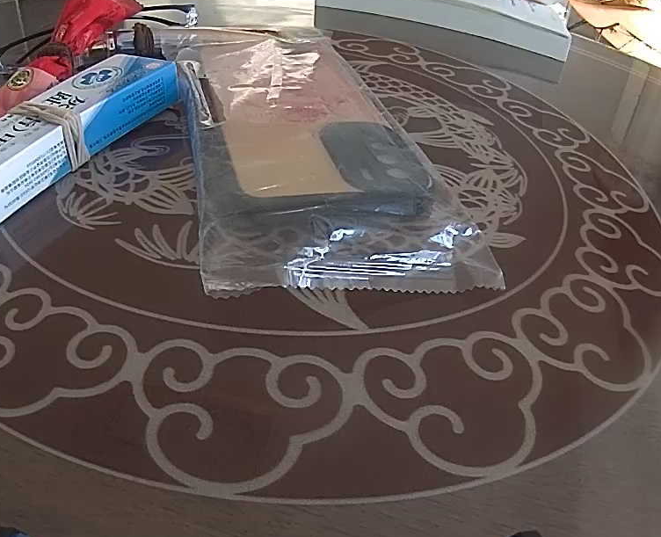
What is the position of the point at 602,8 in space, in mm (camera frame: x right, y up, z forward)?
(936, 925, 1527)

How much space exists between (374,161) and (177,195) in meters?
0.070

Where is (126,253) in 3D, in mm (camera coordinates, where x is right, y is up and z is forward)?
(-62, 6, 158)

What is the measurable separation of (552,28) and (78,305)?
38.9 cm

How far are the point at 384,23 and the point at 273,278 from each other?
0.294 meters

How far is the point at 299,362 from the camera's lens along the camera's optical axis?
133 millimetres

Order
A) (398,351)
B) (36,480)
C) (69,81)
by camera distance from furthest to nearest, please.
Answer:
(69,81), (398,351), (36,480)

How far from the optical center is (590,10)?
5.284 ft

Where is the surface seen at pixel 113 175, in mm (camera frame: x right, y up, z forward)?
(-80, 38, 191)

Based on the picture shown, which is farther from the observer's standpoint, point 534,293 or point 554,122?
point 554,122

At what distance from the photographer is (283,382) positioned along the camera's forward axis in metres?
0.128

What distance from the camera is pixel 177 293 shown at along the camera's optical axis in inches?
5.79

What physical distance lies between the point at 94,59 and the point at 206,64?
5.7 cm

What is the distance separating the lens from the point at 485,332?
0.487 feet

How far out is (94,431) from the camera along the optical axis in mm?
112

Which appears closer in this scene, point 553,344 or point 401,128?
point 553,344

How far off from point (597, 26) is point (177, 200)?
201.5cm

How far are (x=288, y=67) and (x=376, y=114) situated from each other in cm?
6.2

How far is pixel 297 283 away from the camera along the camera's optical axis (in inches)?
6.08

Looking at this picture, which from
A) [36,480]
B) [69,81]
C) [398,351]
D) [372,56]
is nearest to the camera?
[36,480]

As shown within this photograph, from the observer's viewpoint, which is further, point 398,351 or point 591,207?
point 591,207

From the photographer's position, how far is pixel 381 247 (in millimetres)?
168

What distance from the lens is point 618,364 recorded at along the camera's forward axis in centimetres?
14.6
